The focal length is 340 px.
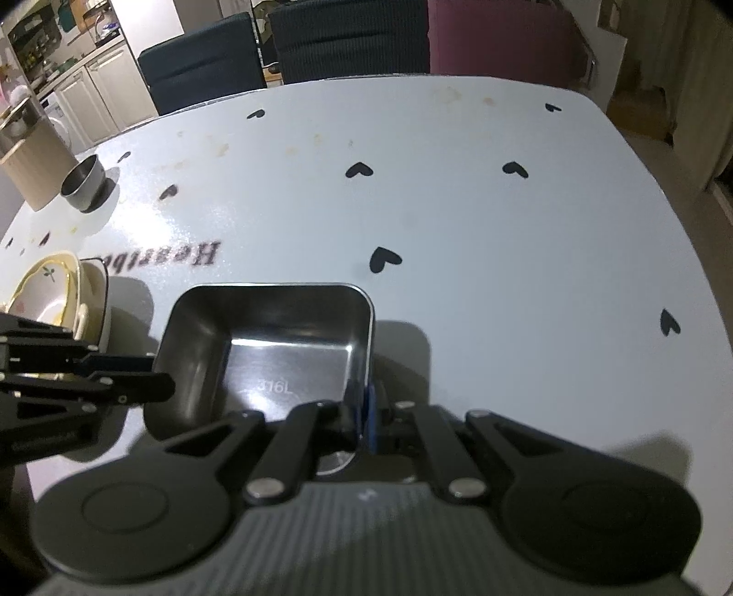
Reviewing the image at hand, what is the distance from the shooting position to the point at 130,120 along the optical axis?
169.8 cm

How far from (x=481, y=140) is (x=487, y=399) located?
0.264m

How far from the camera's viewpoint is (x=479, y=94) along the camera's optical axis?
36.2 cm

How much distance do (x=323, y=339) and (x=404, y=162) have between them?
7.72 inches

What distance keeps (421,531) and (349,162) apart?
314 millimetres

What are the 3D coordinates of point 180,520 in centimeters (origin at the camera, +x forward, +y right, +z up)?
(4.4, -3.2, -3.5)

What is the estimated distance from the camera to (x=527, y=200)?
0.263 meters

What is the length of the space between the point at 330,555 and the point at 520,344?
193 mm

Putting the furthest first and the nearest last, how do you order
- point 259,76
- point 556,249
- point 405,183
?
1. point 259,76
2. point 405,183
3. point 556,249

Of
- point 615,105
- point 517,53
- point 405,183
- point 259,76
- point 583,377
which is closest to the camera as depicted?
point 583,377

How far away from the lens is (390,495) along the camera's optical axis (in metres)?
0.058

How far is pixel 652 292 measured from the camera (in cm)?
20.9

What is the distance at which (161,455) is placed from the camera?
6.0cm

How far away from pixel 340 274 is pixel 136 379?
15.3 cm

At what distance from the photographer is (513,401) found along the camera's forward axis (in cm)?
18.8

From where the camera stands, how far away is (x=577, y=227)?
0.245 meters

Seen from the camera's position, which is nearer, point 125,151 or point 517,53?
point 125,151

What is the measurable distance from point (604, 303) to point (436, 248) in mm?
137

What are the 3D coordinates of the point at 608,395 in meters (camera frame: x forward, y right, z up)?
(0.180, 0.159, -0.053)

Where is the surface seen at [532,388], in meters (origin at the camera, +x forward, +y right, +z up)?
(0.190, 0.102, -0.046)

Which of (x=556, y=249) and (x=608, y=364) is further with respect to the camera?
(x=556, y=249)

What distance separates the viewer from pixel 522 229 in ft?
0.811
